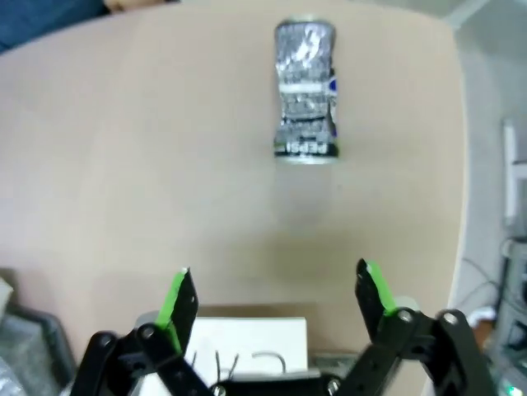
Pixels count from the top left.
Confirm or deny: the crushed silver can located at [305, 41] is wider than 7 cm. No
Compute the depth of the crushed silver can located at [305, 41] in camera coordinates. Approx. 7.8 in
